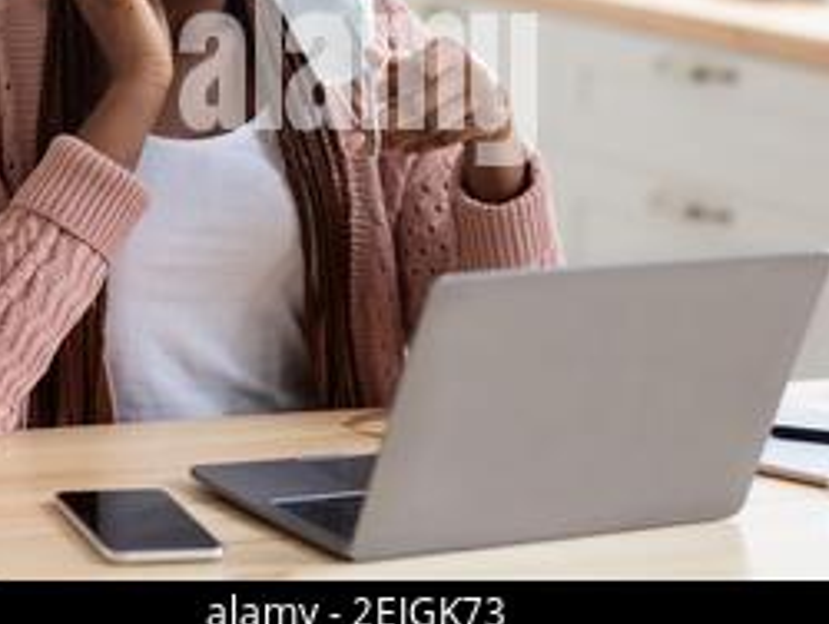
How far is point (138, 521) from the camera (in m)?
1.474
